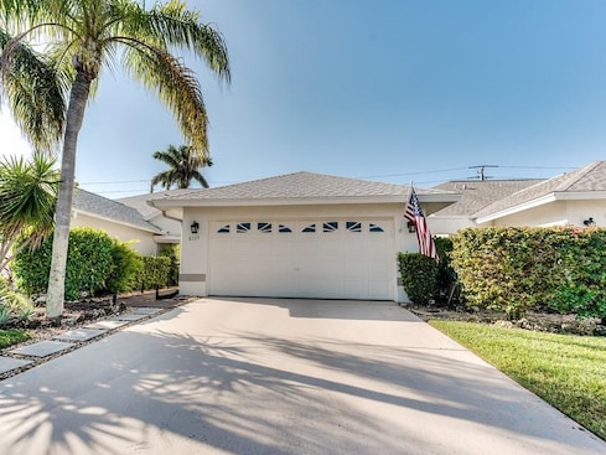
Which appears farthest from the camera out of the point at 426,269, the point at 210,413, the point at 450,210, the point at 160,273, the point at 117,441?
the point at 450,210

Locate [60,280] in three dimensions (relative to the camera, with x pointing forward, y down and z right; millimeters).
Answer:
(6266, 1112, -5062)

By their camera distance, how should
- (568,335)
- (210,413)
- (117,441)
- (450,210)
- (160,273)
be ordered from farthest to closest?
(450,210), (160,273), (568,335), (210,413), (117,441)

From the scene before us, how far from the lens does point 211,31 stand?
746cm

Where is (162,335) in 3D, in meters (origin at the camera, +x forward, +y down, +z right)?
(5.59, 1.94, -2.53)

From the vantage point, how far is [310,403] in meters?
3.18

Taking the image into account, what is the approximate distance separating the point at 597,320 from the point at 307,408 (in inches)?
297

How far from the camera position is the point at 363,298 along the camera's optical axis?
34.5 feet

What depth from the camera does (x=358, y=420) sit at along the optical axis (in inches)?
114

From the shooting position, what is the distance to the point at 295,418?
2861 mm

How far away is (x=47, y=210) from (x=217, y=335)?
187 inches

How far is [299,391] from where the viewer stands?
346 centimetres

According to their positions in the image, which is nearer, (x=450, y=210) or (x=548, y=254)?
(x=548, y=254)

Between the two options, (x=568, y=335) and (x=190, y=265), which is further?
(x=190, y=265)

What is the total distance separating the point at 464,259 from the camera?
8358mm

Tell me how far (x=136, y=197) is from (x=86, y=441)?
23.2 metres

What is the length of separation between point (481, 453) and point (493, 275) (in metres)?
5.92

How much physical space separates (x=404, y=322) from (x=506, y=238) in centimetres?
281

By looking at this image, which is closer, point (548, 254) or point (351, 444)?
point (351, 444)

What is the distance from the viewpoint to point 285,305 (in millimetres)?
9091

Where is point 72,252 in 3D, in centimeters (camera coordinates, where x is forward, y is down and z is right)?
(768, 63, -585)

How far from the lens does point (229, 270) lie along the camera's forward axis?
1080cm

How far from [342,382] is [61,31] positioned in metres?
8.89
